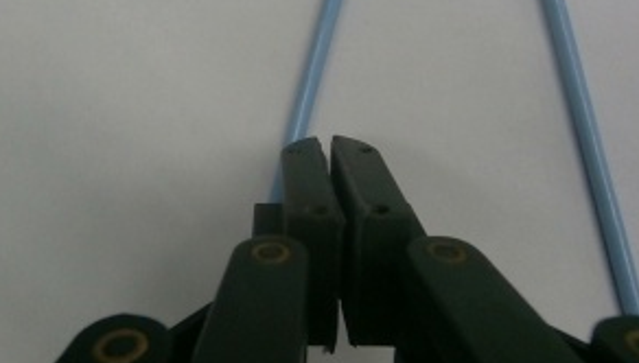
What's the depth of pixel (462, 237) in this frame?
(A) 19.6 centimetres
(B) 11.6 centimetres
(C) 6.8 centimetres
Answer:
B
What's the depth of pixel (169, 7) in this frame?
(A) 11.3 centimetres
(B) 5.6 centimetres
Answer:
A
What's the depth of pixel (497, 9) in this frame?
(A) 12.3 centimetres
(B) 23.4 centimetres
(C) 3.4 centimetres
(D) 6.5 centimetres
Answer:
A
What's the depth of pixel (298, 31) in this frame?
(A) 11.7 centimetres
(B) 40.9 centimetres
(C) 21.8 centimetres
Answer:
A
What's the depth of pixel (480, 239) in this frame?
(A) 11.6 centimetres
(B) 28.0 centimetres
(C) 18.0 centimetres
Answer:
A
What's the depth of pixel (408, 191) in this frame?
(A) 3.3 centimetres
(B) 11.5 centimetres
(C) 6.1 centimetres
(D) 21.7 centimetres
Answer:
B
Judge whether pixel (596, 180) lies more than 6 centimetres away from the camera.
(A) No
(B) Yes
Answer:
B
